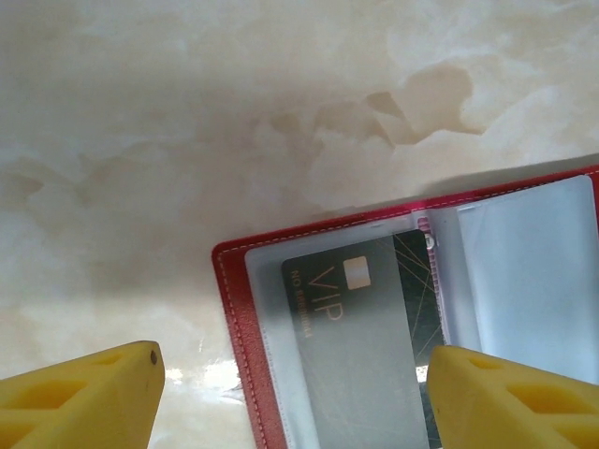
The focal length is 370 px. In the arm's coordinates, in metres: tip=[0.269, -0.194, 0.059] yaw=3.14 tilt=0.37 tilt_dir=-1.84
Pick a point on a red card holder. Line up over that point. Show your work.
Red card holder: at (227, 254)
Spot straight below the gripper: (283, 304)
Error right in the picture ≈ -0.021 m
Error up in the picture ≈ 0.020 m
Picture right, in the arm's axes = (cos(yaw), sin(yaw)) = (cos(3.14), sin(3.14)) = (-1.000, 0.002)
Picture up, in the arm's axes = (-sin(yaw), cos(yaw)) = (-0.002, -1.000)
Move = error right * picture right + error up * picture up = -0.021 * (-1.000, 0.002) + 0.020 * (-0.002, -1.000) = (0.021, -0.020) m
Target = tip + move = (0.269, -0.194) + (0.021, -0.020) = (0.290, -0.214) m
Length of the move = sqrt(0.021^2 + (-0.020)^2) = 0.029 m
Lined up before moving (within 0.02 m)? 0.029 >= 0.02, so no
